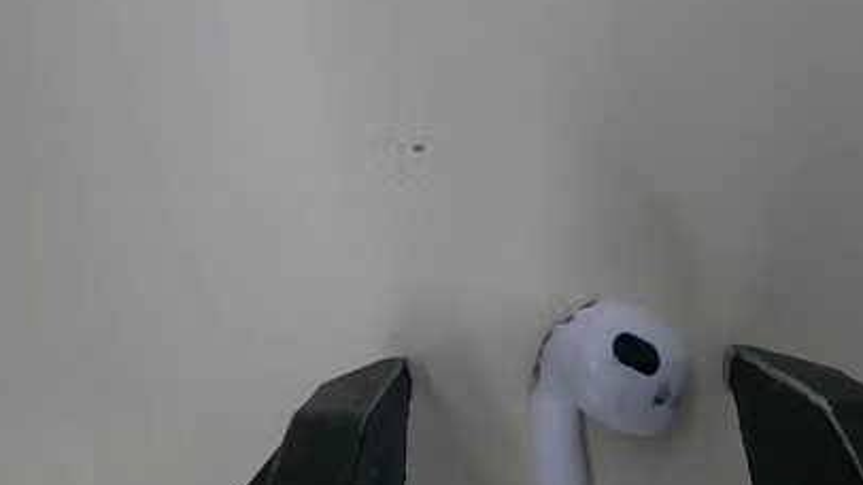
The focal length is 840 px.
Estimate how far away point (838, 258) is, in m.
0.103
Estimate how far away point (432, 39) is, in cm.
9.9
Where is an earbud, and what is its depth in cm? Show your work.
Pixel: (613, 366)
Opposite edges: (536, 463), (656, 322)
Apparent size = √((656 − 536)² + (463 − 322)²) = 185 px
True size ≈ 2.4 cm
Depth = focal length × true size ÷ apparent size = 840 × 2.4 ÷ 185 = 10.9 cm
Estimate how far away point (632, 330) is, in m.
0.104
